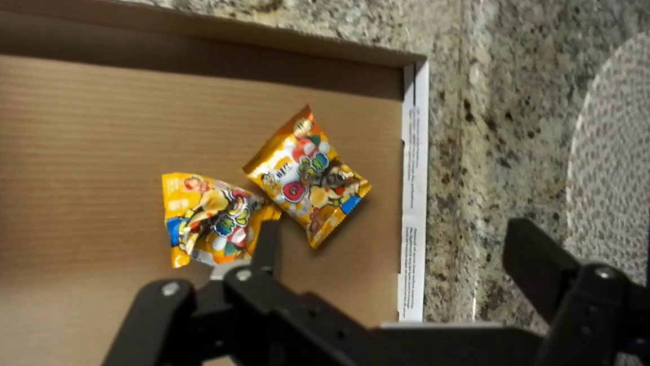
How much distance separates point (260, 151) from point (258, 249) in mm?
257

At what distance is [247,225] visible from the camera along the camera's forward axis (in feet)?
1.161

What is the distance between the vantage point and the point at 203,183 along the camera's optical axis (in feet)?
1.149

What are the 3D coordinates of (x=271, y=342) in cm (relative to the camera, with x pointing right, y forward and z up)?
(-1.3, 9.6, -3.7)

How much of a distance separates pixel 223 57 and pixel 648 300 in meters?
0.348

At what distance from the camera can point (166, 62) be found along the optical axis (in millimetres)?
351

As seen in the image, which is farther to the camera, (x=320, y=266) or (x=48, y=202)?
(x=320, y=266)

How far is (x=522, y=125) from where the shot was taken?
397mm

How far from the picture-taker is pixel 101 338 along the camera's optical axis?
337 millimetres

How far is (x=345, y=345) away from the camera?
0.264ft

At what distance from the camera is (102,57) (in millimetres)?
329

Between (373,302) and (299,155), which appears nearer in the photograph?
(299,155)

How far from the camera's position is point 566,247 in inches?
16.89

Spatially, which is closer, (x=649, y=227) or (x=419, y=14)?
(x=419, y=14)

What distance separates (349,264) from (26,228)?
11.49 inches

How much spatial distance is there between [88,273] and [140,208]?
65 millimetres

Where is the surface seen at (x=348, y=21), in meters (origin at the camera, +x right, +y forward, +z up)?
(0.025, 0.436, 0.169)
